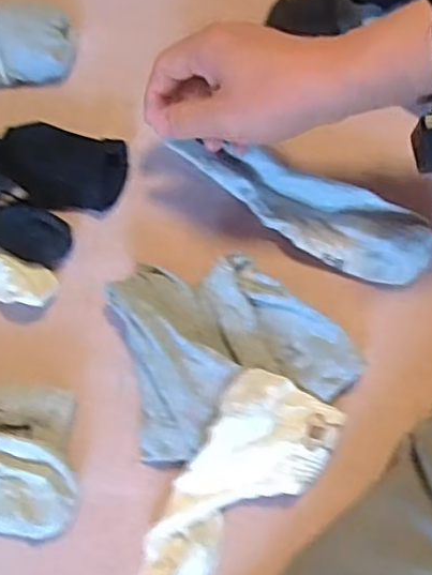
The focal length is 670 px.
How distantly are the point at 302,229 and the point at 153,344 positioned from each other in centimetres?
14.9

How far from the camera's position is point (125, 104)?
1.869 ft

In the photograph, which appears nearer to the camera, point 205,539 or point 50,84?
point 205,539

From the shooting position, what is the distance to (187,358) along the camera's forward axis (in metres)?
0.465

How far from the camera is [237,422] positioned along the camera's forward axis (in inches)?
17.87

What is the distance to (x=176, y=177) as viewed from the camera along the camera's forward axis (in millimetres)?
549

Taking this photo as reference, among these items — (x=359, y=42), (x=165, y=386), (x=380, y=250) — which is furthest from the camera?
(x=380, y=250)

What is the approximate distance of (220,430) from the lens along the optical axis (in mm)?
454

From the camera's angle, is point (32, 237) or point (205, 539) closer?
point (205, 539)

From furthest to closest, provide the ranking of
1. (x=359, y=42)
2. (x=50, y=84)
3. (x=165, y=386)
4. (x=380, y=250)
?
(x=50, y=84) > (x=380, y=250) > (x=165, y=386) > (x=359, y=42)

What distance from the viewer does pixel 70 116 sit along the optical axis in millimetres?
570

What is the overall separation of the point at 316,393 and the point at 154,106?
0.238 metres

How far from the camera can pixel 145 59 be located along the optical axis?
1.942ft

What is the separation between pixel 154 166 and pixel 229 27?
143 mm

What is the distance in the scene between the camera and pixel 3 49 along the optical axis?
55.3 cm

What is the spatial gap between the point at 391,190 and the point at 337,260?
8.7 cm

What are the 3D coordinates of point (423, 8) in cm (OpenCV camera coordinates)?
(11.9, -16.0, 39.3)

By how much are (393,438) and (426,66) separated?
26.9 centimetres

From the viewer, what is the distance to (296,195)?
0.532 meters

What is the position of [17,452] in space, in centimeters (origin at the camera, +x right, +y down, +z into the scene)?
(-13.3, 11.1, 43.9)

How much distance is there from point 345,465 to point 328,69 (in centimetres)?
28.2

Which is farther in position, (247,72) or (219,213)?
(219,213)

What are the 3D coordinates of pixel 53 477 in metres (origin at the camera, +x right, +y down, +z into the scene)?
(-0.110, 0.128, 0.442)
